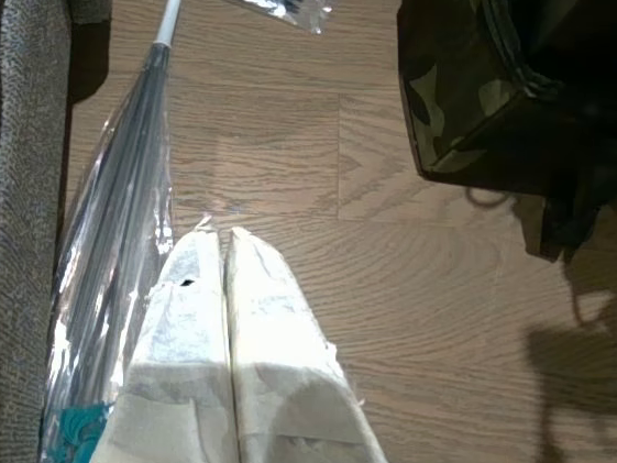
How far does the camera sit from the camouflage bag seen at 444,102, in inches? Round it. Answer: That's 28 in.
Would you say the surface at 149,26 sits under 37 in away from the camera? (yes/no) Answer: yes
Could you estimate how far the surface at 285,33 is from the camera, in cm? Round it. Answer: 77 cm.
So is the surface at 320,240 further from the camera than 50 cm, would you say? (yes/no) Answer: yes
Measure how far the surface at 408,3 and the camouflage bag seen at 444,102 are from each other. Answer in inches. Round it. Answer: Close to 5 in.
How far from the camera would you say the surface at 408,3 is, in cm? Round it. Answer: The depth is 78 cm.
